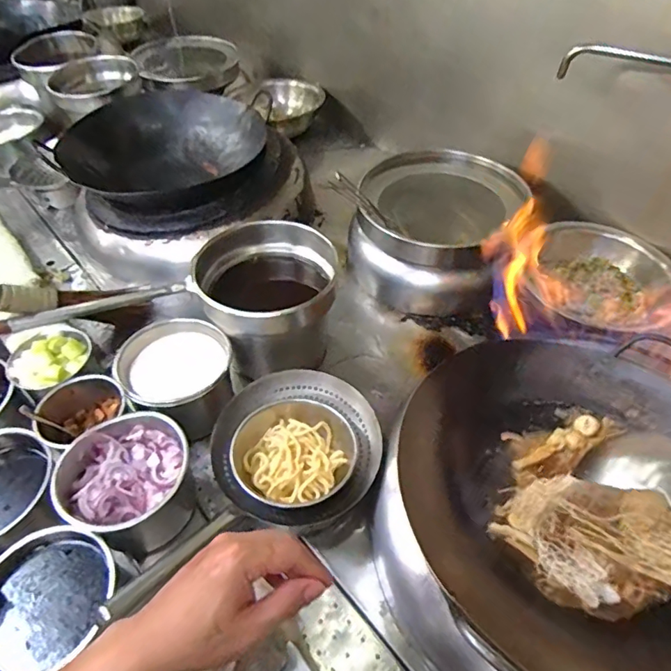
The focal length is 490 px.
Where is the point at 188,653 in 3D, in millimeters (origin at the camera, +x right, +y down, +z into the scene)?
(-97, 210, 327)

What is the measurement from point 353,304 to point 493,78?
59.1 centimetres

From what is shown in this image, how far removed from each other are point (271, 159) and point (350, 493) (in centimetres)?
72.7

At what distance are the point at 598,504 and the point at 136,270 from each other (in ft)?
3.044

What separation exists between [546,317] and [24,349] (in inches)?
31.00

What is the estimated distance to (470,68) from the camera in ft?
3.680

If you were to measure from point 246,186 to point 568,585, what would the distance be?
0.892 m

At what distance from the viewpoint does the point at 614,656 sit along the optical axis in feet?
1.559

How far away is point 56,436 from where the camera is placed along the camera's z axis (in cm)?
71.4

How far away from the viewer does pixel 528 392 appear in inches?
27.47

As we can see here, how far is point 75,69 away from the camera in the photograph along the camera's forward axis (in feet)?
4.177

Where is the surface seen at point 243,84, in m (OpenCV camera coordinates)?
(-0.264, -0.718, 1.413)

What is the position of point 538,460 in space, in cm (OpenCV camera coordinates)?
(26.8, 16.5, 65.2)

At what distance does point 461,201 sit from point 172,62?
40.83 inches

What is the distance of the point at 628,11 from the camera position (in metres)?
0.808

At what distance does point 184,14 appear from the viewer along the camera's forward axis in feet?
5.904

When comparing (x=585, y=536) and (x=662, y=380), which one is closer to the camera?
(x=585, y=536)

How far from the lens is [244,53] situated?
5.224 feet

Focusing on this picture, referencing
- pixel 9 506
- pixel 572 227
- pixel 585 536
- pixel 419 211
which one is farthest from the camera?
pixel 419 211

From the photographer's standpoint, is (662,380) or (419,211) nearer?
(662,380)

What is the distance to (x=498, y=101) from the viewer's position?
1.119 metres

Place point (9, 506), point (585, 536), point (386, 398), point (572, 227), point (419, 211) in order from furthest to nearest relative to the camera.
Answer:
point (419, 211) → point (572, 227) → point (386, 398) → point (9, 506) → point (585, 536)

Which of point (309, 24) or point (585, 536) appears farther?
point (309, 24)
